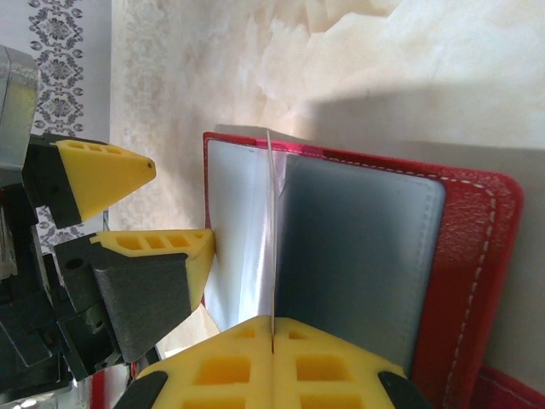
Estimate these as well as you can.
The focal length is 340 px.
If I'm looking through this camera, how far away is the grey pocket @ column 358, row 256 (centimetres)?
About 9.2 centimetres.
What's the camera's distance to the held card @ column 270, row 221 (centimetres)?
About 12.9 centimetres.
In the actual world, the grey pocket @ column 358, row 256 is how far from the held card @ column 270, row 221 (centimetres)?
About 4.5 centimetres.
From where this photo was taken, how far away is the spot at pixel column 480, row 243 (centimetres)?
About 6.7 centimetres.
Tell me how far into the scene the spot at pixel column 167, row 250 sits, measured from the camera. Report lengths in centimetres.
About 14.8 centimetres.
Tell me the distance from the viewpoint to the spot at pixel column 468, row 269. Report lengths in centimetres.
About 6.9 centimetres.
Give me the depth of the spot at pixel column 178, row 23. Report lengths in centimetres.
About 24.1 centimetres.
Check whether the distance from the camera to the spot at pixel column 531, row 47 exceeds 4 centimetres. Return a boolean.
True
